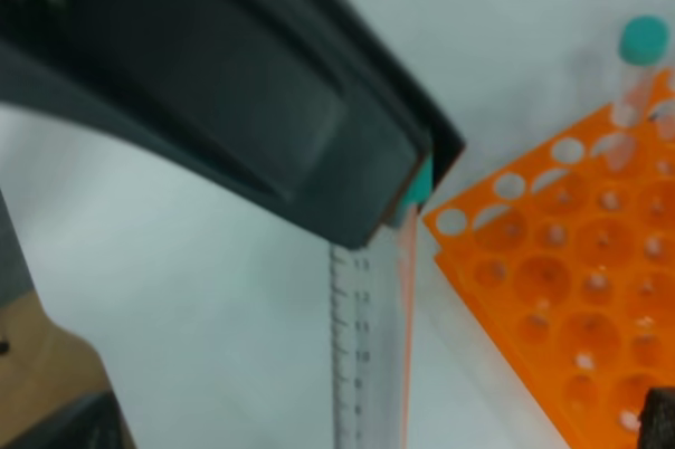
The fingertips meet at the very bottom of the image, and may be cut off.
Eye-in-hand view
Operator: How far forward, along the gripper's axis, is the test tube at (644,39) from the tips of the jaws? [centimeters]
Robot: Around 22.9 cm forward.
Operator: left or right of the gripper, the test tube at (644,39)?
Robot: right
